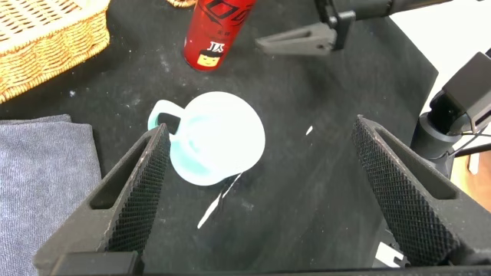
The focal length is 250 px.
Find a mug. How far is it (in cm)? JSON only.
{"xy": [215, 138], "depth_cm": 21.7}
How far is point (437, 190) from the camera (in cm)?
8.2
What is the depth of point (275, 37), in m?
0.251
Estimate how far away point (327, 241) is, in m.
0.338
